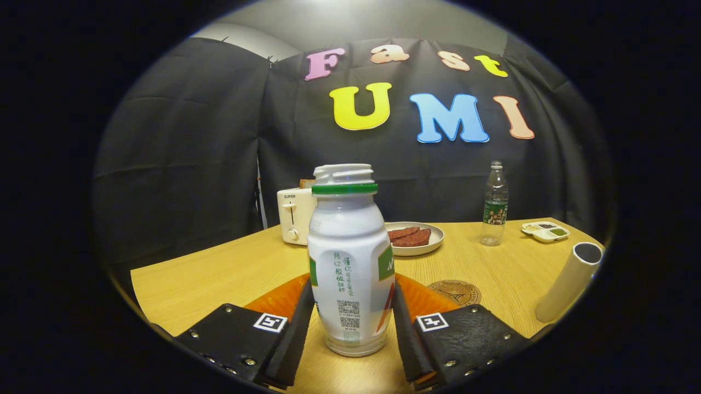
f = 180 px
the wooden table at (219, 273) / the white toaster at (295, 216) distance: 224 mm
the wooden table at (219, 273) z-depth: 229 mm
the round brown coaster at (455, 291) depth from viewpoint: 171 mm
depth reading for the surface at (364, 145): 726 mm
